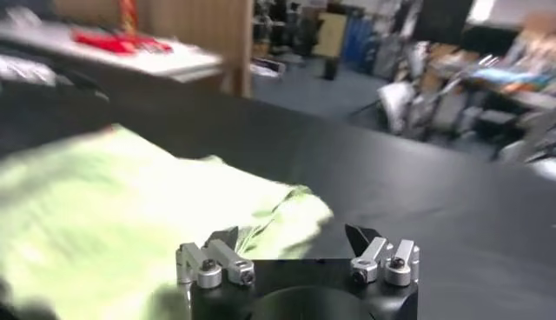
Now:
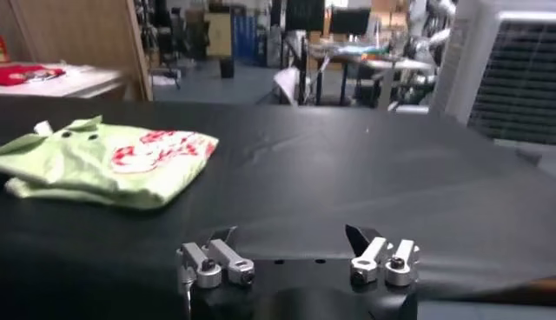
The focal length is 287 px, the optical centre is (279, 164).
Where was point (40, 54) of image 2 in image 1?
[160, 30]
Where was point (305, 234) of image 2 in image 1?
out of view
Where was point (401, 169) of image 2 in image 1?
out of view
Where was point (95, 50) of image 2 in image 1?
[207, 31]
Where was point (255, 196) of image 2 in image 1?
hidden
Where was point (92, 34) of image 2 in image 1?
[207, 15]
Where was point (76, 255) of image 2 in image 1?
out of view
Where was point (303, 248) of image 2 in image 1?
out of view
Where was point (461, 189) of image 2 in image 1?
out of view
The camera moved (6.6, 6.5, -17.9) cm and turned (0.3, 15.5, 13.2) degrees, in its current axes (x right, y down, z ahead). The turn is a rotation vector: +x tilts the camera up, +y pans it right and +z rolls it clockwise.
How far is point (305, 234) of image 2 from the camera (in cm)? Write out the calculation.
Same point in image 1: out of view, so can't triangulate
Depth ≈ 33.6 cm
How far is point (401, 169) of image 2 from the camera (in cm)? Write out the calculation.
Same point in image 1: out of view, so can't triangulate
Depth ≈ 50.8 cm
